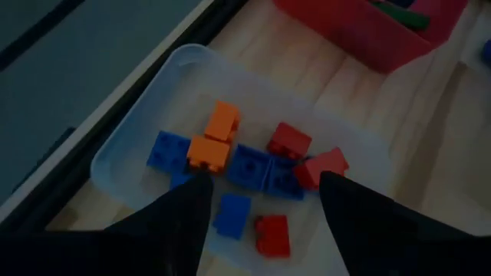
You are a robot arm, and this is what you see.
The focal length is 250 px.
How should the gripper move sideways to line up with the red block at x=288, y=144: to the left or to the right? Right
Regarding the picture, is the red bin at x=350, y=22 down or up from the small blue cube at x=167, y=159? Up
Does the small blue cube at x=167, y=159 appear to the left or to the right of the red block at x=288, y=144 in the frame? Left
Is the red bin at x=350, y=22 horizontally offset to the right of the gripper? Yes
